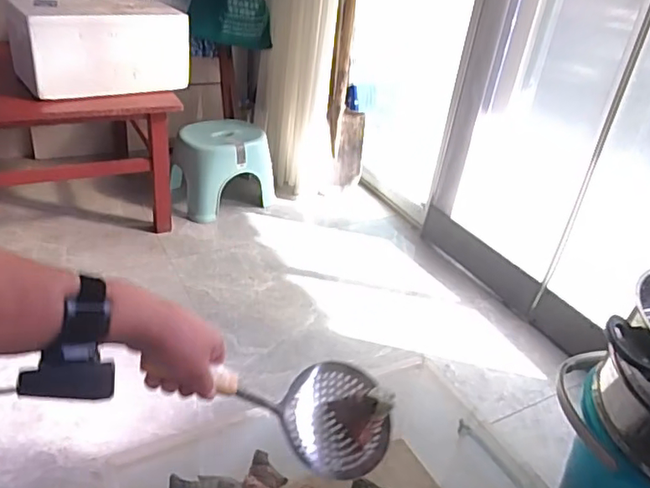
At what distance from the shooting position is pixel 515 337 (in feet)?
4.853

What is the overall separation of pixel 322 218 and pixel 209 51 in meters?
0.748

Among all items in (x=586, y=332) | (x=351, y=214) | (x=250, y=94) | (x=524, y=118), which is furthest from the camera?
(x=250, y=94)

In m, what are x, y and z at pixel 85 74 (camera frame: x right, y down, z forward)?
(-0.601, -0.425, 1.364)

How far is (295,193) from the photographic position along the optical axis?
201.3 cm

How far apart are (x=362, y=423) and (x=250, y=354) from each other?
593mm

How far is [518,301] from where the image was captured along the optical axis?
5.010 ft

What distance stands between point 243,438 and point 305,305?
0.587 m

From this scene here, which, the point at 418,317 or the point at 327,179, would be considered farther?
the point at 327,179

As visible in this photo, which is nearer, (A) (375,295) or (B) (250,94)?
(A) (375,295)

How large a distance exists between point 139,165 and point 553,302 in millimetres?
1162

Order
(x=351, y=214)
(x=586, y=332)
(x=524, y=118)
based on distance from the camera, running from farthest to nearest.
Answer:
(x=351, y=214), (x=524, y=118), (x=586, y=332)

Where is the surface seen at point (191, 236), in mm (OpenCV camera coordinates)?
(-414, -22, 1709)

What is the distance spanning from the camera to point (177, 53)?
1.470 metres

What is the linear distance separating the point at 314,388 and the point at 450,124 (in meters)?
1.112

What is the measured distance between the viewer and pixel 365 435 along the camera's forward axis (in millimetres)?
754

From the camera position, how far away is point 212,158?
66.73 inches

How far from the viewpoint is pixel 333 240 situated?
179.5 cm

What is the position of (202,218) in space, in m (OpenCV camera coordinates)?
(-0.389, -0.081, 1.747)

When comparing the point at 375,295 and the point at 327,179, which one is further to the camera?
the point at 327,179

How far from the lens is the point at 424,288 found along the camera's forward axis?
5.235ft

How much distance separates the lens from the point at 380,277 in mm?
1619

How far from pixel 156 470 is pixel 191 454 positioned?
5.3 cm
